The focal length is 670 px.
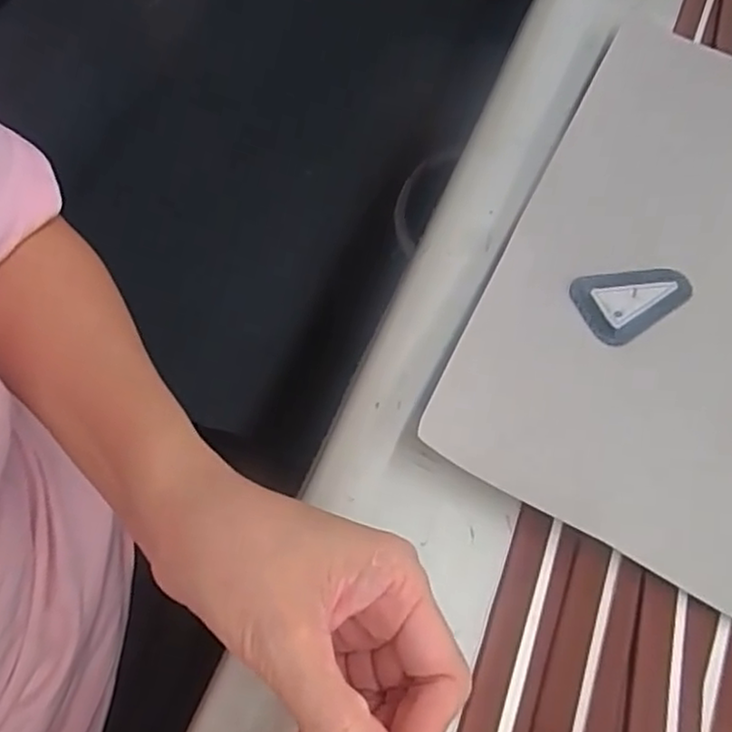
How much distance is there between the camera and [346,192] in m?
1.542

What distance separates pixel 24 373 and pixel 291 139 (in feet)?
4.340

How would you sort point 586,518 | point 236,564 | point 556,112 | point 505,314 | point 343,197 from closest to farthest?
point 236,564 < point 586,518 < point 505,314 < point 556,112 < point 343,197

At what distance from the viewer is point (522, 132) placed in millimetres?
438

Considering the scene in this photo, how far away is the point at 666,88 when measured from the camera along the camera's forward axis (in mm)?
461

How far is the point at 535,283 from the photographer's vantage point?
0.378 metres

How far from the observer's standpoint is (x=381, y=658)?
0.826 feet

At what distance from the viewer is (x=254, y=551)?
0.727ft

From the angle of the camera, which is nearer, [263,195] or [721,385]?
[721,385]

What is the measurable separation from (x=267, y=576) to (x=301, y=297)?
1.590 meters

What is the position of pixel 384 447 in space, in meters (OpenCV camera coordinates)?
(0.008, 0.041, 0.342)

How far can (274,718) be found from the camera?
0.948 ft

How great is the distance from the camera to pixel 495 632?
1.013 ft

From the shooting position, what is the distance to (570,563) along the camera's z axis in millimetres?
316

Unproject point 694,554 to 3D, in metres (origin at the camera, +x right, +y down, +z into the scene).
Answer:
(0.147, 0.084, 0.322)

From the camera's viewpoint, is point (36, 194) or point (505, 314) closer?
point (36, 194)

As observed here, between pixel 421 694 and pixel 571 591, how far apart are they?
11.3 cm

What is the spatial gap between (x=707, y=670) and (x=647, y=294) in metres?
0.186

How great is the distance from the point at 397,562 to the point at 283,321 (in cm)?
159.7

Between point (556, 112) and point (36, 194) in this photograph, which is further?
point (556, 112)

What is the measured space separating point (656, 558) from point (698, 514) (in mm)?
33

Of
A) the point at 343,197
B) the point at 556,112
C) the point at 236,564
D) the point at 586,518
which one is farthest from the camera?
the point at 343,197

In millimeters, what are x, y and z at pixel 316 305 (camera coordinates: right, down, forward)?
(-137, -166, 1780)
